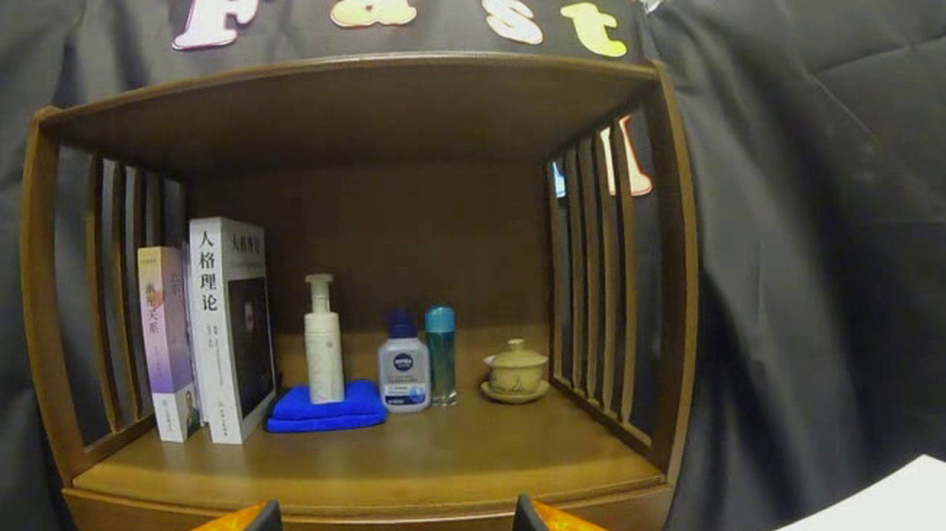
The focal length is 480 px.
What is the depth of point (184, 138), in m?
0.443
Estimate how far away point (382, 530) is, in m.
0.322
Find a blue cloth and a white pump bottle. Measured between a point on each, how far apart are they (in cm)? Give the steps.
Blue cloth: pixel (301, 415), depth ≈ 51.6 cm
White pump bottle: pixel (319, 321), depth ≈ 58.8 cm
Offset across the image ≈ 12.2 cm
Depth offset = 58.8 - 51.6 = 7.2 cm
Straight-line distance = sqrt(offset across the image^2 + depth offset^2) = sqrt(12.2^2 + 7.2^2) = 14.2 cm
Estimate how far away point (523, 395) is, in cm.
57.1
